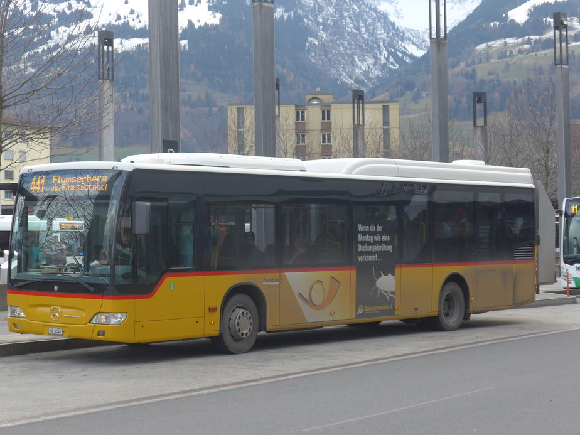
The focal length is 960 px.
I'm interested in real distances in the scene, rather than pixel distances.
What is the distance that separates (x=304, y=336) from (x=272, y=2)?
316 inches

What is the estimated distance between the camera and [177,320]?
530 inches

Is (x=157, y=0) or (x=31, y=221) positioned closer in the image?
(x=31, y=221)

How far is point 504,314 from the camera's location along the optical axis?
901 inches

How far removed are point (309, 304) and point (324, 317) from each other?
423 millimetres

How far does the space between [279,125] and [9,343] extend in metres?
42.3

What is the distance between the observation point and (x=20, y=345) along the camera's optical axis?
46.8 feet

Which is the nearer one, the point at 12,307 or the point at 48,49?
the point at 12,307

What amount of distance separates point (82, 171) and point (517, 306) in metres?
10.5

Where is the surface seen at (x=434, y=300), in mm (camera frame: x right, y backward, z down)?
(2692, -18048, 1548)

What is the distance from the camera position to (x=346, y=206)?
16293 mm

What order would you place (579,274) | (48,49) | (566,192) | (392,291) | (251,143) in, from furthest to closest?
(251,143), (566,192), (579,274), (48,49), (392,291)

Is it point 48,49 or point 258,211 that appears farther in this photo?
point 48,49

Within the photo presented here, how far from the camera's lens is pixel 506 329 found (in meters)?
18.8

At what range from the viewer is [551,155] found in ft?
177

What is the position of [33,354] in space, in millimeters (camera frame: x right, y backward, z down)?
(-3844, -14344, 2061)

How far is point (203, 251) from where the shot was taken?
13895 mm

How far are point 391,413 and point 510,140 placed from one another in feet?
172

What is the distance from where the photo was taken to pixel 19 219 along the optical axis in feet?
45.9

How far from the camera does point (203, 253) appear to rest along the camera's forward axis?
45.6ft

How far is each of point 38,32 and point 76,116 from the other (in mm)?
1998

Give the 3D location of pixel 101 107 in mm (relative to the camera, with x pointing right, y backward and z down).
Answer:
(-4023, -20330, -2342)

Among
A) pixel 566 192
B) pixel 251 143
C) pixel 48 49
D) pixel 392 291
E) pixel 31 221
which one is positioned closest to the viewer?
pixel 31 221
